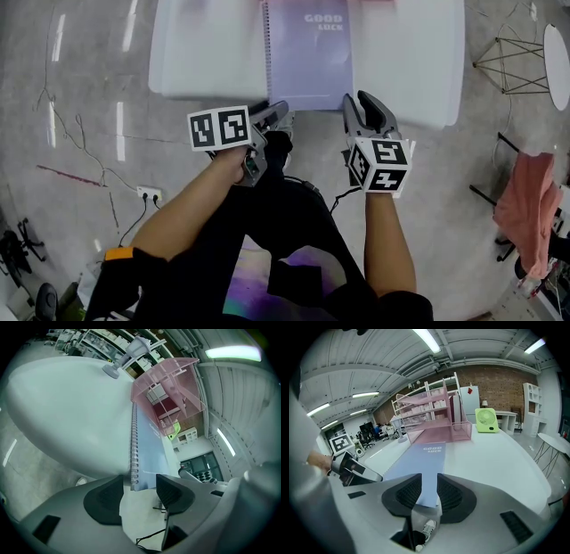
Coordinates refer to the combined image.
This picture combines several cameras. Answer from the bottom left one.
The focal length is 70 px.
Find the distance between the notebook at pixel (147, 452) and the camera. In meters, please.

0.156 m.

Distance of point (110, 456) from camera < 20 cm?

Yes.

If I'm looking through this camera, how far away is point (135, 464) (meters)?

0.109 m.

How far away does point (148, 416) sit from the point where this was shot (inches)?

10.8 in.

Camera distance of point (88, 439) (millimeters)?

70 mm.

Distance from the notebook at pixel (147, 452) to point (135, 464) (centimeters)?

5.6 cm.

